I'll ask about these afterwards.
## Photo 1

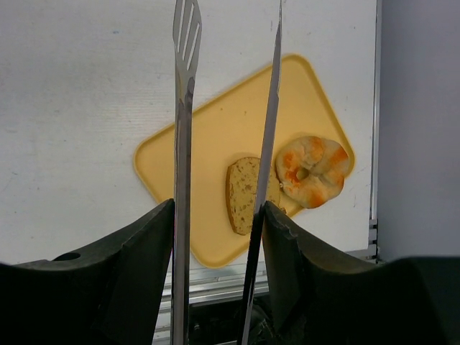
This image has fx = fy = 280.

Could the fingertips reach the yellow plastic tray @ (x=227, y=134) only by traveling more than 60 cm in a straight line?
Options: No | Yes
No
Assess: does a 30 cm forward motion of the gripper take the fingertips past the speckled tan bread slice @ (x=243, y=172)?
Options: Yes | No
Yes
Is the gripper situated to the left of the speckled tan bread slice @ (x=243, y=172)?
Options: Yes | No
Yes
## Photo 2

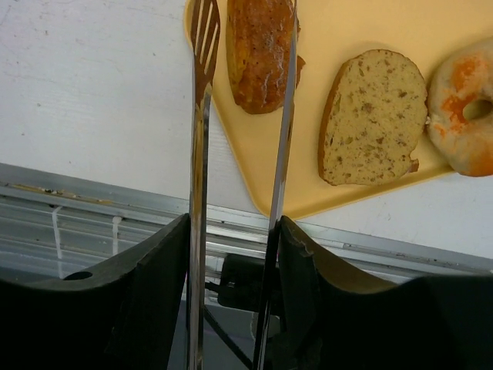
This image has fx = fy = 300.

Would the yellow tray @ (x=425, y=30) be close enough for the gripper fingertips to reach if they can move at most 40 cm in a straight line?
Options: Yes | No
Yes
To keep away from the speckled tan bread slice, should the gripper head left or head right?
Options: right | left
left
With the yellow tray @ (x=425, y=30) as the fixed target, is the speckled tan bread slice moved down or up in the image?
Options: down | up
up
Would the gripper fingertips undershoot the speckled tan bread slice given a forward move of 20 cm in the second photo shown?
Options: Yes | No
No
